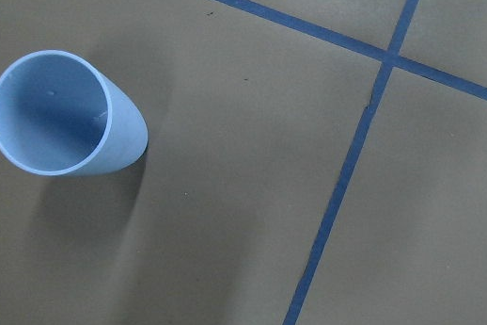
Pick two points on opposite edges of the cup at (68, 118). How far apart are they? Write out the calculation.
Physical size ≈ 7.6 cm
Opposite edges: (68, 53), (68, 175)
Apparent size = 175 - 53 = 122 px
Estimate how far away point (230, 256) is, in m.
0.373
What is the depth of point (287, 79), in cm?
37.4
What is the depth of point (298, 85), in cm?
37.4
